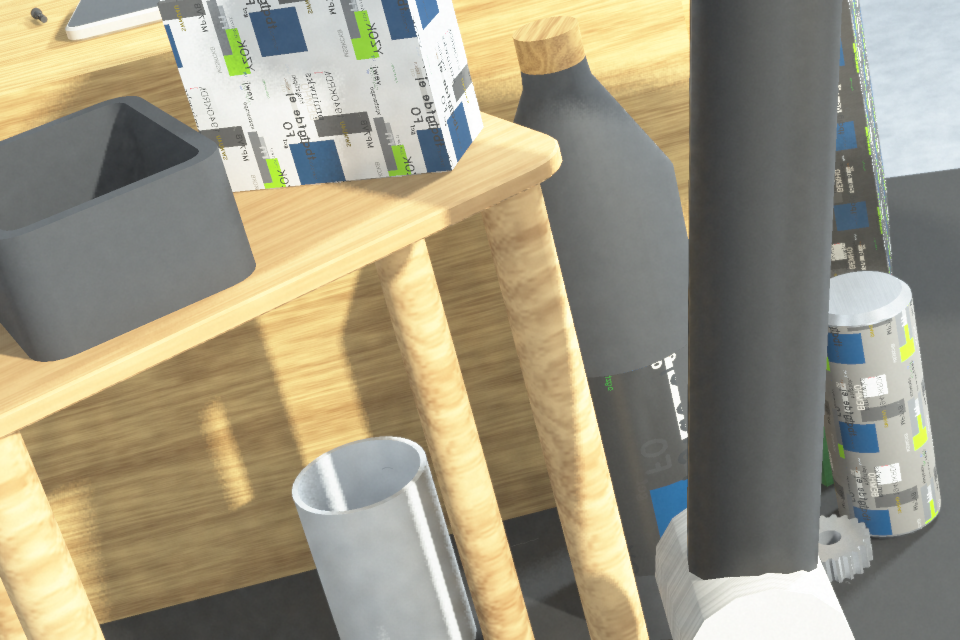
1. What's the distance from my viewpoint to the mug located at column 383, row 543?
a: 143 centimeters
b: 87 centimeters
b: 87 centimeters
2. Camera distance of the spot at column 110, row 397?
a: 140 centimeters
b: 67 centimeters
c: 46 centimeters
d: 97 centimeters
d: 97 centimeters
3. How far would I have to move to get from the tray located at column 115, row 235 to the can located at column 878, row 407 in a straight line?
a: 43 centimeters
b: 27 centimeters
a: 43 centimeters
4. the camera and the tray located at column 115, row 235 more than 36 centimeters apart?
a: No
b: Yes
b: Yes
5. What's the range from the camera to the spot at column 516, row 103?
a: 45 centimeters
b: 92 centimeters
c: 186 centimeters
b: 92 centimeters
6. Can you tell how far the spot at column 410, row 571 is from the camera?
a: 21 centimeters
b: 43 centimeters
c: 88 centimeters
c: 88 centimeters
